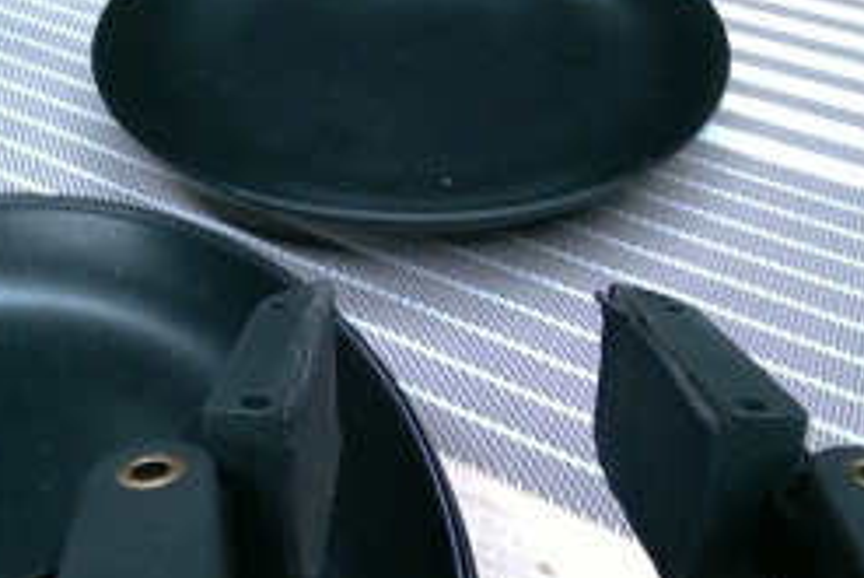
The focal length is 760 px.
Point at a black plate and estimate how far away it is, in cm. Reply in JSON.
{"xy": [418, 64], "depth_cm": 27.3}
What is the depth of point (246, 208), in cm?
23.6
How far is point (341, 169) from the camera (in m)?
0.235
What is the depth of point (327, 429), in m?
0.091
